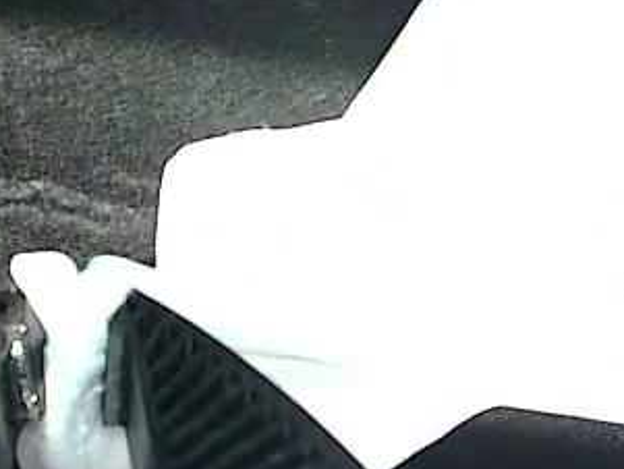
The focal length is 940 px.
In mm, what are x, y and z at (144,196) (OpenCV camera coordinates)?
(-34, -8, 191)

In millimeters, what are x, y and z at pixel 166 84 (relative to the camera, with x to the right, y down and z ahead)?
(-28, -30, 183)

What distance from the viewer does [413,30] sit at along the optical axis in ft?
0.605

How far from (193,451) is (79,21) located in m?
0.103

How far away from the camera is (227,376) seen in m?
0.114

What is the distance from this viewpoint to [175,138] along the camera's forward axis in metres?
0.188

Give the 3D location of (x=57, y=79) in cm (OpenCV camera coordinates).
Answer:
(-4.9, -3.0, 17.8)

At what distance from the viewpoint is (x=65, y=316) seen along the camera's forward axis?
0.128 metres

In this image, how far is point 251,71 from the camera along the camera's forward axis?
0.611 feet

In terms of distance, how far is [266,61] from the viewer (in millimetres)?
186

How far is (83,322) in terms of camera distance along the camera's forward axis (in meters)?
0.129

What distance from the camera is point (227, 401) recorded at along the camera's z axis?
11.0cm

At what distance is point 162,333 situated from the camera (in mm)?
123
